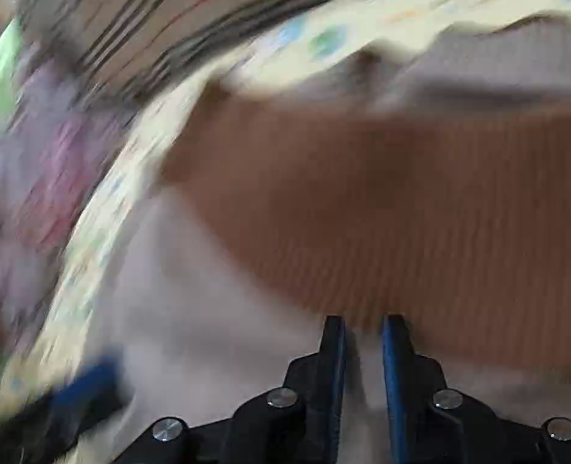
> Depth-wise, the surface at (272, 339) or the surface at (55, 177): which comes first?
the surface at (272, 339)
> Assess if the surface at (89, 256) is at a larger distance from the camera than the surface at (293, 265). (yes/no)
yes
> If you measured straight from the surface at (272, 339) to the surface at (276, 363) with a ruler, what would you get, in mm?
10 millimetres
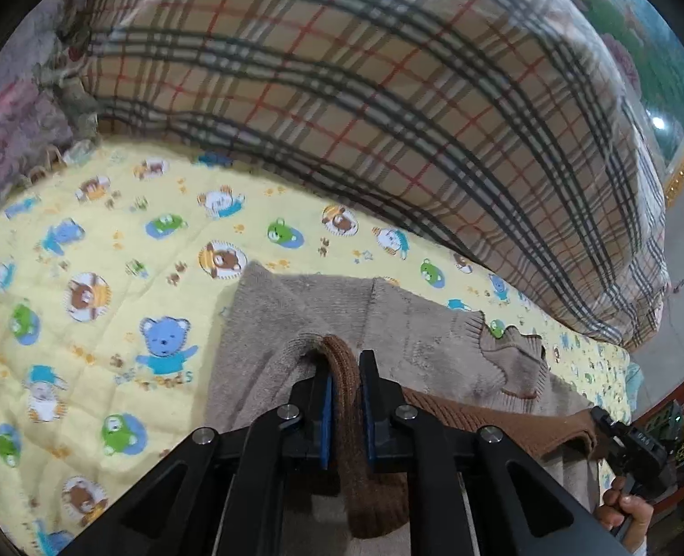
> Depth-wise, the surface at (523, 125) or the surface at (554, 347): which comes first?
the surface at (523, 125)
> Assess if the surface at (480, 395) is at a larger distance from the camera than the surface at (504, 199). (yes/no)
no
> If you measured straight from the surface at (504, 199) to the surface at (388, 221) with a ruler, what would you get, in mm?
124 millimetres
